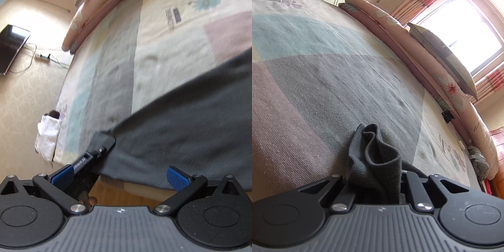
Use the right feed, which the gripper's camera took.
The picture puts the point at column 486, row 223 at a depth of 0.037 metres.
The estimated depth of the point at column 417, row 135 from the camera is 0.294 metres.
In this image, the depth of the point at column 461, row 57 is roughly 2.135 metres.
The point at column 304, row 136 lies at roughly 0.118 metres from the camera.
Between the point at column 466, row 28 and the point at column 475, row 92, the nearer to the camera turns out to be the point at column 475, row 92.
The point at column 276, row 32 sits 0.158 metres from the camera.
